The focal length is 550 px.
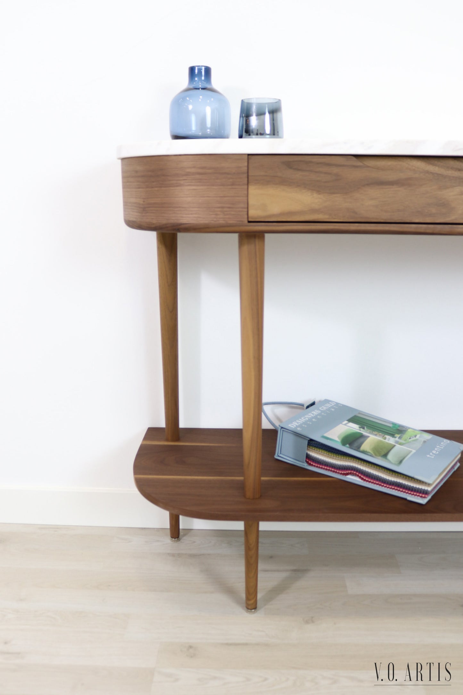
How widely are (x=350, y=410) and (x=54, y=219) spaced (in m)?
0.78

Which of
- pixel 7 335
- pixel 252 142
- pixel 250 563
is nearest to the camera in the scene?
pixel 252 142

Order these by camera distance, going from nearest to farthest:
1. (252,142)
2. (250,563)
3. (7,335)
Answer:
(252,142)
(250,563)
(7,335)

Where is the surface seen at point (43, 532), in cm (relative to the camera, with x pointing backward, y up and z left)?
(-134, -45, 46)

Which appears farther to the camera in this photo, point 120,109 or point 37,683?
point 120,109

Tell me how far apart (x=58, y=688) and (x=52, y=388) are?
63cm

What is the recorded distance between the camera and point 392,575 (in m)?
1.18

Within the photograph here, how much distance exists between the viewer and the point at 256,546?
102 centimetres

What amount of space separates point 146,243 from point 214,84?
0.36 metres

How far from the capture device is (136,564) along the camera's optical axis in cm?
122

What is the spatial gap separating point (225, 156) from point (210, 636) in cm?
84

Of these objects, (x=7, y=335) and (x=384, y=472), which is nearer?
(x=384, y=472)

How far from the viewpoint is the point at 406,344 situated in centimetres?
127

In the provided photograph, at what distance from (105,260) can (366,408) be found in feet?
2.30

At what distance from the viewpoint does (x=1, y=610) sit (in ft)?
3.55

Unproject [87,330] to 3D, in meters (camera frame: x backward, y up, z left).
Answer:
(-1.27, 0.04, 0.33)

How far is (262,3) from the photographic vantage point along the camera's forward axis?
1103 millimetres

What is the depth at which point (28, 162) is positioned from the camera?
118cm

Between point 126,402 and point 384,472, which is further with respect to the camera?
point 126,402

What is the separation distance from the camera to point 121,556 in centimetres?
125

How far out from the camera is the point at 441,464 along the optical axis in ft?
3.51

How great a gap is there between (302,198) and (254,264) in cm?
13

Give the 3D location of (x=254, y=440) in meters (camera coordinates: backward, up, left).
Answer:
(-0.96, -0.16, -0.04)
